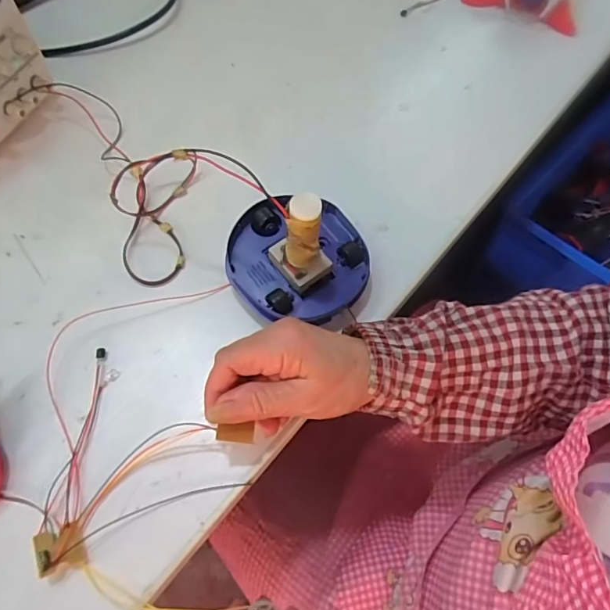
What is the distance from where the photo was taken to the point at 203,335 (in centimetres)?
37.7

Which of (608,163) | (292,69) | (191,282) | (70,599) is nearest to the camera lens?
(70,599)

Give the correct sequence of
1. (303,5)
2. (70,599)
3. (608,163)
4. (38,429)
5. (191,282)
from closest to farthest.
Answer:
(70,599) < (38,429) < (191,282) < (303,5) < (608,163)

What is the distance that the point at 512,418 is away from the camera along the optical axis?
338mm

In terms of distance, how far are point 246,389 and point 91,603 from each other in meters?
0.15

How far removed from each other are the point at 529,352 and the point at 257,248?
0.21 m

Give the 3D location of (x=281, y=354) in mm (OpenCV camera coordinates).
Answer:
(-14, 30, 295)

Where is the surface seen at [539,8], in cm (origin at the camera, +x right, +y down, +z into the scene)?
(26.9, -34.1, 53.9)

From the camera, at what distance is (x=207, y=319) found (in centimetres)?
38.0

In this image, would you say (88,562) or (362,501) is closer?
(88,562)

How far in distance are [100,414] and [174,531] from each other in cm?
9.7

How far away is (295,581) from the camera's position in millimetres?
464

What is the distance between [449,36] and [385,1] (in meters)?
0.09

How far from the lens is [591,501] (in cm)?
25.2

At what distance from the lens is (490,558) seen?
0.35 m

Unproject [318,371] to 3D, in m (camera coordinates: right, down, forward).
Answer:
(0.009, 0.040, 0.295)

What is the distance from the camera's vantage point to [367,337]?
31.7cm

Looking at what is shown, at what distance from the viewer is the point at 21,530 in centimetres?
31.3

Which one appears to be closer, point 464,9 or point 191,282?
point 191,282

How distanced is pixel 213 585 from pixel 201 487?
39.5cm

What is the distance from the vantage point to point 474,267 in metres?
0.67

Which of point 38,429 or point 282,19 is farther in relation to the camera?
point 282,19

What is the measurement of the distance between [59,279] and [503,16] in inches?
22.05
